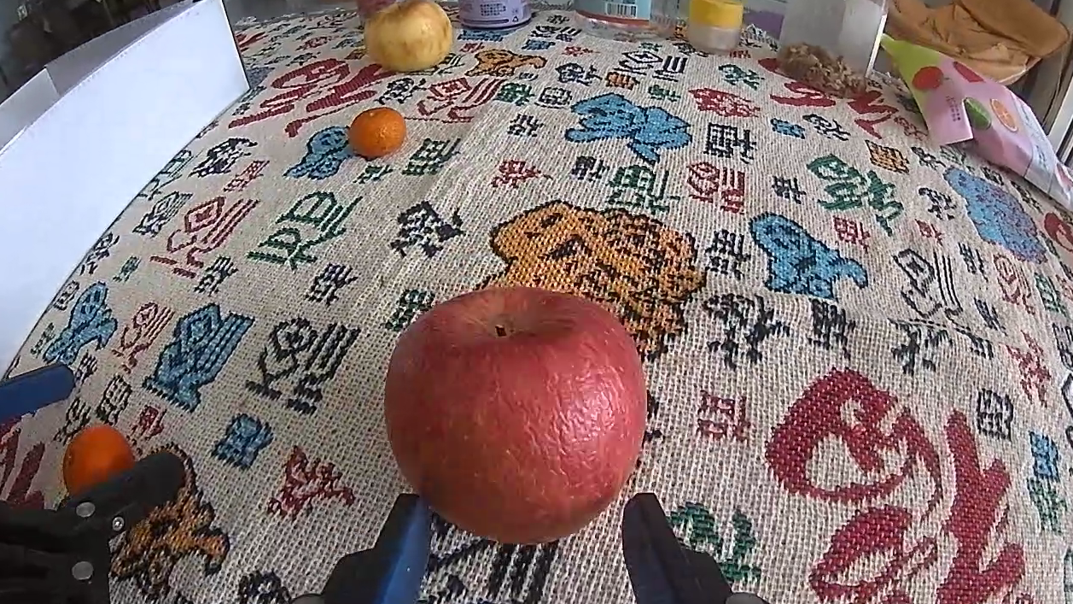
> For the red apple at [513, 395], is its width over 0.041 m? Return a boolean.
true
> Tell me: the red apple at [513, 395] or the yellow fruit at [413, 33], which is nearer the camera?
the red apple
